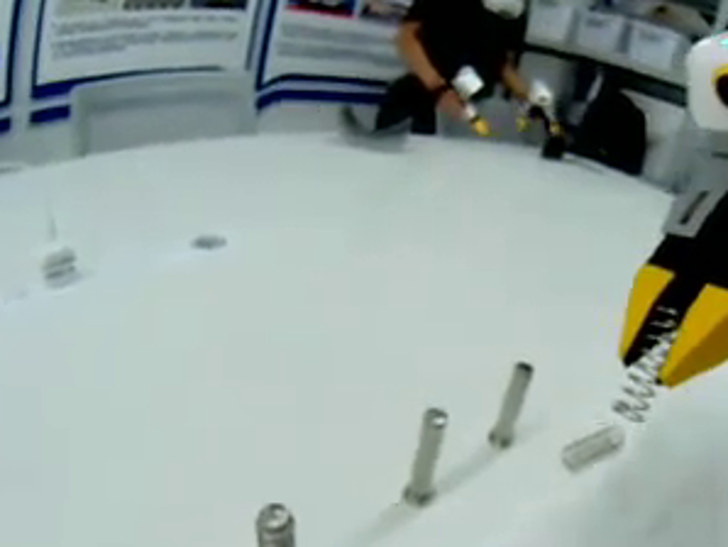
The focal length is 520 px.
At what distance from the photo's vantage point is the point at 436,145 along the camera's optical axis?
1.357 meters

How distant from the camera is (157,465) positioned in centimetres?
26.4

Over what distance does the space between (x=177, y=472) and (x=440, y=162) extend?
0.977m

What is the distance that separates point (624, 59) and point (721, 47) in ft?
7.885

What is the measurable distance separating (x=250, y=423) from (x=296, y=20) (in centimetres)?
233.3

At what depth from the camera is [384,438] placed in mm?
304

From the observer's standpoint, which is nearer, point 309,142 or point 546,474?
point 546,474

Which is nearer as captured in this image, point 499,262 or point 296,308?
point 296,308

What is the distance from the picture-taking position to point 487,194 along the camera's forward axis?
0.922m

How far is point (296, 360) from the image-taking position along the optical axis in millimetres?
371

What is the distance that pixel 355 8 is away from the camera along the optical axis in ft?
7.788

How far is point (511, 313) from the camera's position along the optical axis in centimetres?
48.2

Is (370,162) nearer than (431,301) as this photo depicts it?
No

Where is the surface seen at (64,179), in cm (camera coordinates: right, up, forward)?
(-51.6, 18.8, 77.7)

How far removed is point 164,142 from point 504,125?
1.207 m

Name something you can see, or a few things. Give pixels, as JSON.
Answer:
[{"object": "spring", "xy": [646, 379]}]

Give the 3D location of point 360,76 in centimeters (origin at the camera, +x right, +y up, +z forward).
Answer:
(-6.3, 103.4, 259.4)

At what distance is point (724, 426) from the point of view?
0.350m
